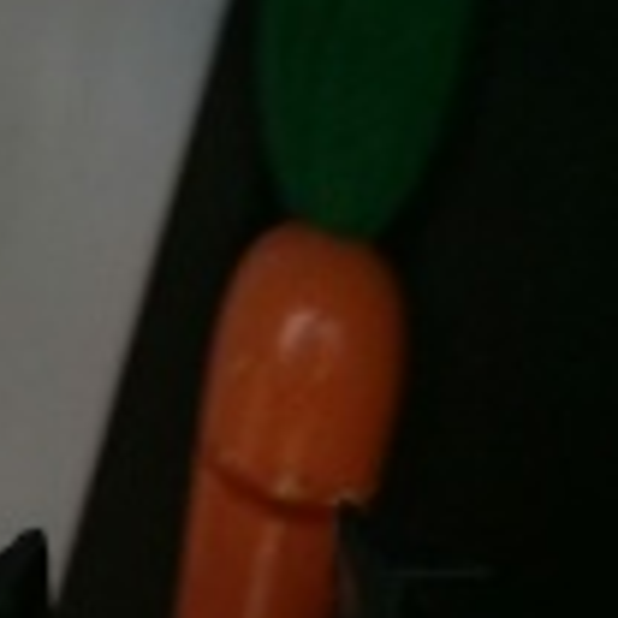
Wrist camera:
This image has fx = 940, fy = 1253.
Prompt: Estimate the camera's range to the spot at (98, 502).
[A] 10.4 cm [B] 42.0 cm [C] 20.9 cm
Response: C

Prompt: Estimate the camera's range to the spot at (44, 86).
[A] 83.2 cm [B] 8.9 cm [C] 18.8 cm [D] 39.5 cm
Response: C

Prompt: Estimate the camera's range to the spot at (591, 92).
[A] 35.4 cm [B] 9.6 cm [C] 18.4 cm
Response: C

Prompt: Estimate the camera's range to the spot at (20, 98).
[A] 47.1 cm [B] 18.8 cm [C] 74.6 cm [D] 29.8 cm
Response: B

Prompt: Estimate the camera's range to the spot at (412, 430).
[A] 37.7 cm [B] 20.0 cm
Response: B

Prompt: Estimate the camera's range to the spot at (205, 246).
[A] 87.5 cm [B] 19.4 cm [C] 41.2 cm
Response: B

